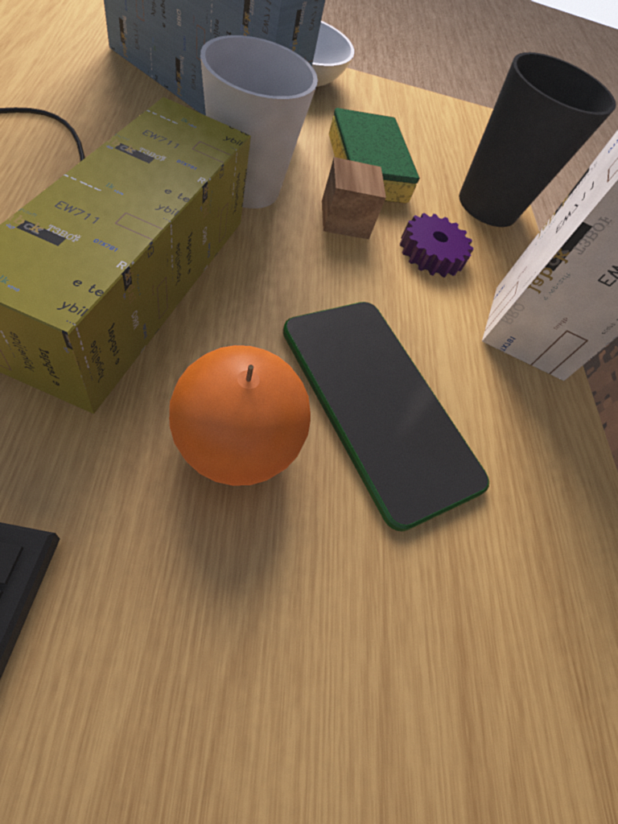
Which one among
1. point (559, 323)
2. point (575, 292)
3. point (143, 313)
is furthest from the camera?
point (559, 323)

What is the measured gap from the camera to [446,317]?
14.63 inches

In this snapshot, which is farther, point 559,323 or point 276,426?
point 559,323

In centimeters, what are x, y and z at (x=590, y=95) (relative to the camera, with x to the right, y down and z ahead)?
(23.6, -26.5, 39.6)

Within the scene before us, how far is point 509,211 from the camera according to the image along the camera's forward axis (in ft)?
1.426

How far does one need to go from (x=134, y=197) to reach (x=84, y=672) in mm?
237

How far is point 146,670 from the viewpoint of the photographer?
0.210 m

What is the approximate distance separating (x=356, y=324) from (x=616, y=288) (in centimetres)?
16.4

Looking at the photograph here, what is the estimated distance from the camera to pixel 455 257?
0.385m

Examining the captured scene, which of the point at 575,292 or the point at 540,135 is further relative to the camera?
the point at 540,135

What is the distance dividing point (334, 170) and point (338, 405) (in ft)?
0.656

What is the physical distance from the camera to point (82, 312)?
0.214m

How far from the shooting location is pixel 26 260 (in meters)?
0.221

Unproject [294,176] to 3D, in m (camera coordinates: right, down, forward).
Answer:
(-0.013, -0.210, 0.421)

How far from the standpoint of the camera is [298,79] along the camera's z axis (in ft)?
1.140

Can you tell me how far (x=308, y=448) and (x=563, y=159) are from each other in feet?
1.081

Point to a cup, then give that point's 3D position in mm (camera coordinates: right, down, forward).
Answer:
[256,110], at (-35, -198, 310)

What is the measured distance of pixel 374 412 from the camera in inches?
11.79
